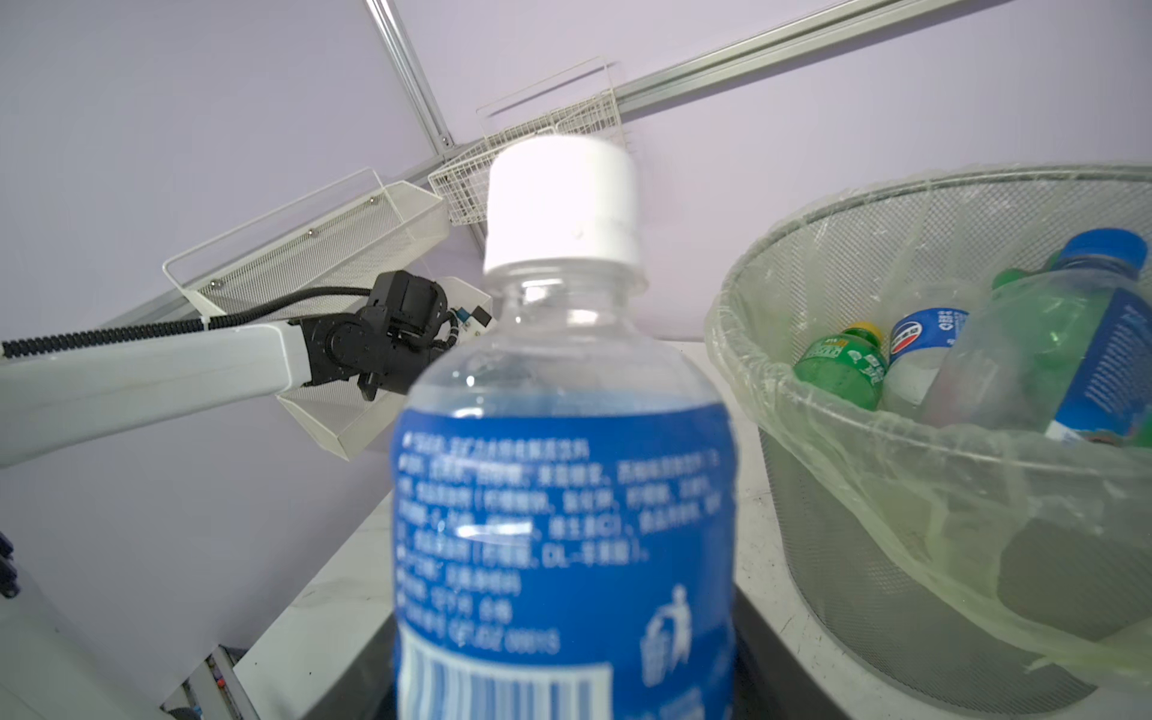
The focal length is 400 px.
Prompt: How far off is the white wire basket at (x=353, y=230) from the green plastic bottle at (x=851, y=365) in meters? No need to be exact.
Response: Straight line: 0.69 m.

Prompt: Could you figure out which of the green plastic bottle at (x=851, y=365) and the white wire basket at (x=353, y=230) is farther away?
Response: Probably the white wire basket.

